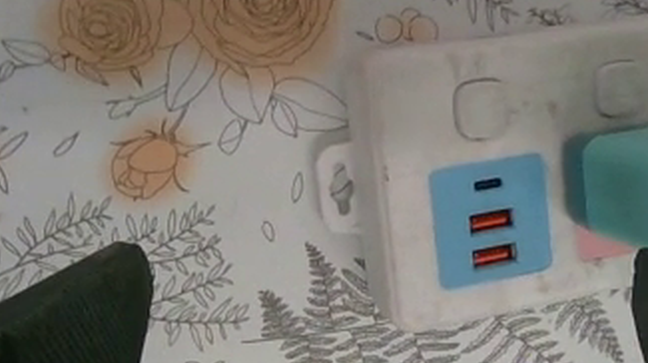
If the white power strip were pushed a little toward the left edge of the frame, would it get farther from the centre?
no
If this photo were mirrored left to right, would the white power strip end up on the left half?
yes
